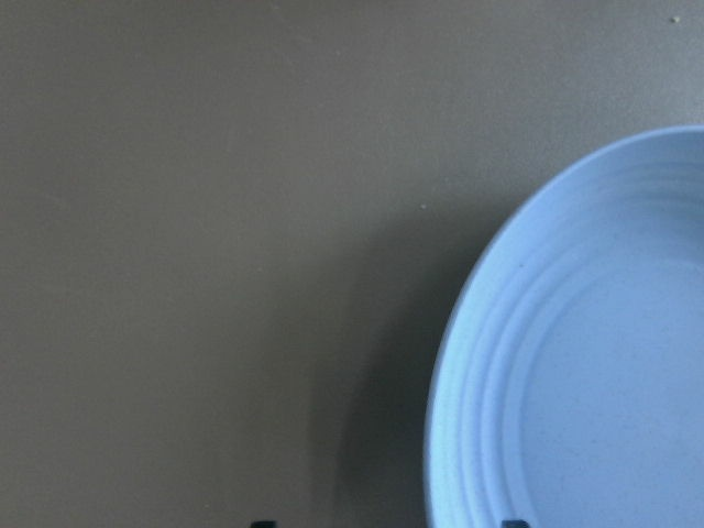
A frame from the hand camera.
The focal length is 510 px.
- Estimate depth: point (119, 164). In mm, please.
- 176 mm
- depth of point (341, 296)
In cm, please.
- 18.6 cm
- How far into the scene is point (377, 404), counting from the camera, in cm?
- 18.5 cm
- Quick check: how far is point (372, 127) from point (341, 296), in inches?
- 2.6 in
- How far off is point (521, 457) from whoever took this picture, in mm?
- 190 mm
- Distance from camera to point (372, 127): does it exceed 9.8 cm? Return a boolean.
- True
